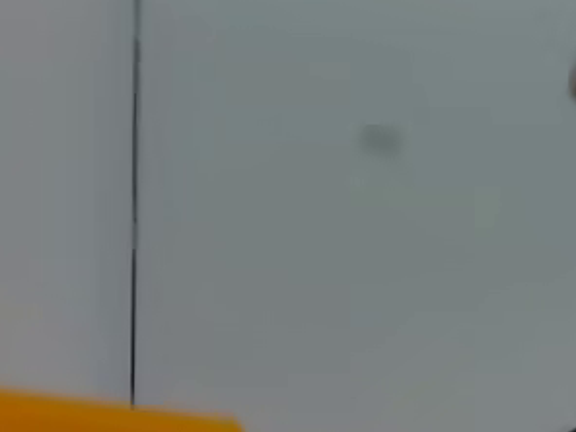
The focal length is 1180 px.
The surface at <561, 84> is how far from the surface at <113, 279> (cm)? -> 35.7 cm
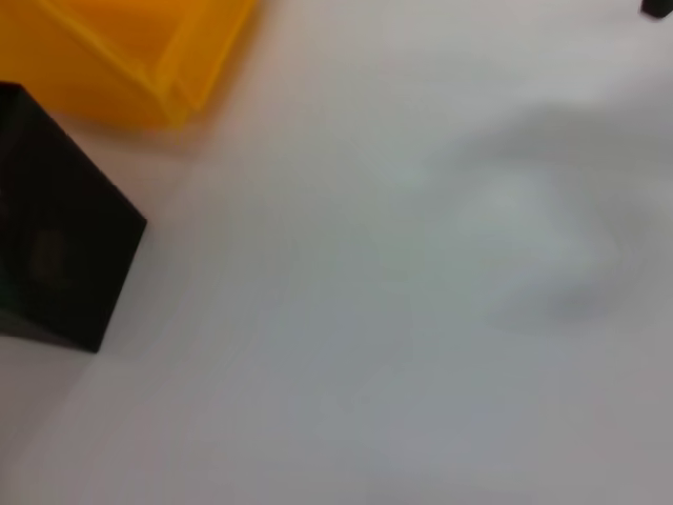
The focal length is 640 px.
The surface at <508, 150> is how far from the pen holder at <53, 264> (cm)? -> 20.7 cm
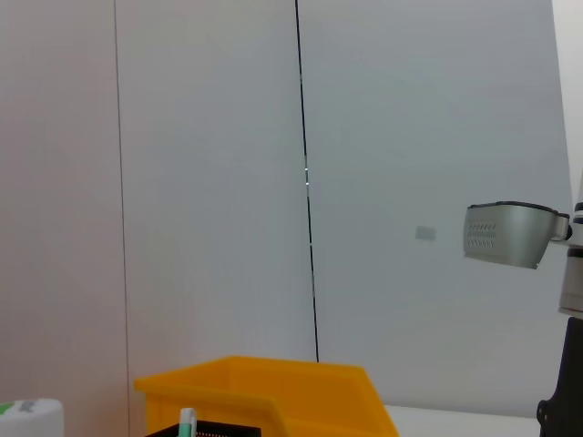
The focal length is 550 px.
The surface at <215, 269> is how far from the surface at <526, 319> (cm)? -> 43.5 cm
